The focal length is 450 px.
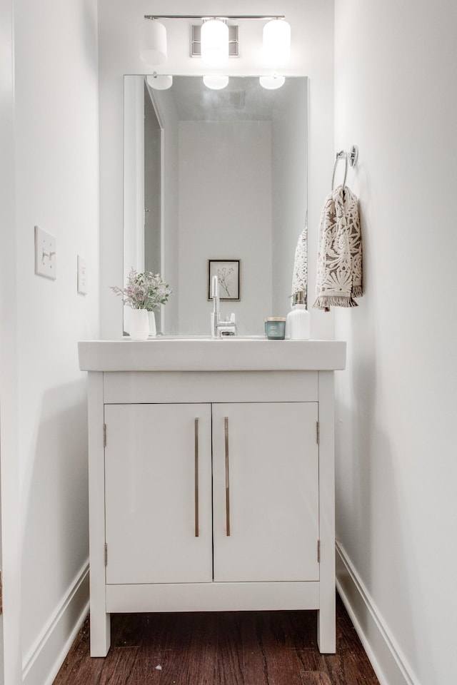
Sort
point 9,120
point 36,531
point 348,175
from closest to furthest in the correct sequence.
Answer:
point 9,120 < point 36,531 < point 348,175

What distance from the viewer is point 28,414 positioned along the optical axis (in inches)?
42.3

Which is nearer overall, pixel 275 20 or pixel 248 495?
pixel 248 495

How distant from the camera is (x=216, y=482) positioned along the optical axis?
1.22 meters

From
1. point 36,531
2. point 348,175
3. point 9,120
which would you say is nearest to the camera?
point 9,120

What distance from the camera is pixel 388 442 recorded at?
3.79 feet

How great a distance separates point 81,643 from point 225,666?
16.5 inches

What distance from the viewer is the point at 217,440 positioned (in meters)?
1.22

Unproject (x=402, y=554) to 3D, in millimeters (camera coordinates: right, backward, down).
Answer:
(401, -1044, 488)

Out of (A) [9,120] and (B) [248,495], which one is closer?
(A) [9,120]

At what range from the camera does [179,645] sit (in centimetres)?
128

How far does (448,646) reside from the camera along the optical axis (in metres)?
0.82

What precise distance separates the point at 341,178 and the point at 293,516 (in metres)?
1.18

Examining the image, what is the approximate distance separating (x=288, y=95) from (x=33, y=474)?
1590mm

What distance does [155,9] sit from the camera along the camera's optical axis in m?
1.73

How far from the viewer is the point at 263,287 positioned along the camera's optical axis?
1.76 m

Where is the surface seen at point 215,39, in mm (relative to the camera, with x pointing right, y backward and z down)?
(-48, -1662, -1112)

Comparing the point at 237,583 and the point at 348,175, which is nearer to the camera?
the point at 237,583

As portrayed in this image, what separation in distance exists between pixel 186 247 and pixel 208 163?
341 mm

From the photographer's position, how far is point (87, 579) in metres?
1.48

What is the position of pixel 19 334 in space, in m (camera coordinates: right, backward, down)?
(-0.47, -1.03, -0.02)

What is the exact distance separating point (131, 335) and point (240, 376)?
53cm

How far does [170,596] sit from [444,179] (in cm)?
119
